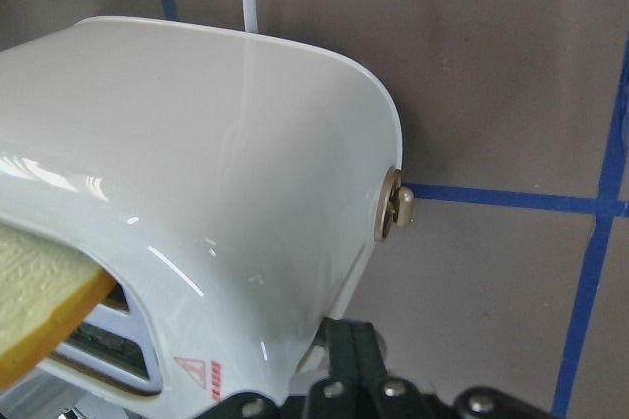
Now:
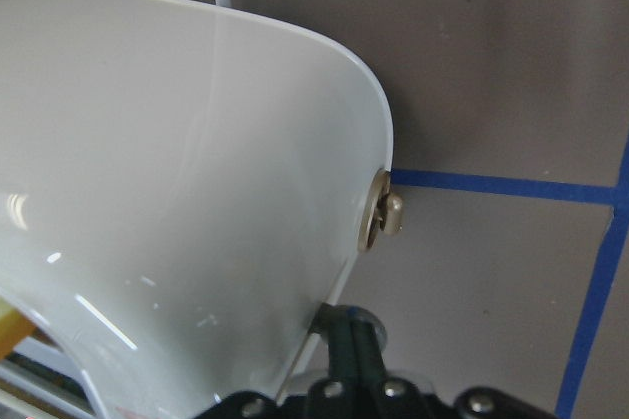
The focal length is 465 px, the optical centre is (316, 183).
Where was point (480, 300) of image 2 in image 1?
[480, 303]
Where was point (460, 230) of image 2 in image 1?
[461, 237]
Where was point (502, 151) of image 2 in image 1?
[498, 166]
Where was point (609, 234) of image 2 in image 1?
[593, 241]
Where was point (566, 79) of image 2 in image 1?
[551, 105]
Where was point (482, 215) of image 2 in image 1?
[481, 224]
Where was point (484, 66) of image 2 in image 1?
[481, 93]
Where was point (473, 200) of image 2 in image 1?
[473, 210]
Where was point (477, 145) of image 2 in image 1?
[476, 161]
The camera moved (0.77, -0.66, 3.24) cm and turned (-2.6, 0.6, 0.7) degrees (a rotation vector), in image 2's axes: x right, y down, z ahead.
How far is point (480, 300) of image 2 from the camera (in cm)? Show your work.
Match in image 1: (480, 303)
Lens distortion: small
With the camera's turn undone = (480, 303) rotated by (2.6, -0.6, -0.7) degrees = (474, 278)
Disparity in y = 278 − 300 = -22 px
Pixels from centre = 278 − 183 = 95 px
Depth = (focal length × move down − pixels from centre × move ahead) / disparity = (465 × (-0.66) − 95 × 3.24) / (-22) = (-306.9 − 307.8) / (-22) = -614.7 / (-22) = 27.9 cm
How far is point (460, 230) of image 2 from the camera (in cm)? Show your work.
Match in image 1: (461, 237)
Lens distortion: small
With the camera's turn undone = (461, 237) rotated by (2.6, -0.6, -0.7) degrees = (456, 214)
Disparity in y = 214 − 230 = -16 px
Pixels from centre = 214 − 183 = 31 px
Depth = (focal length × move down − pixels from centre × move ahead) / disparity = (465 × (-0.66) − 31 × 3.24) / (-16) = (-306.9 − 100.44) / (-16) = -407.34 / (-16) = 25.5 cm
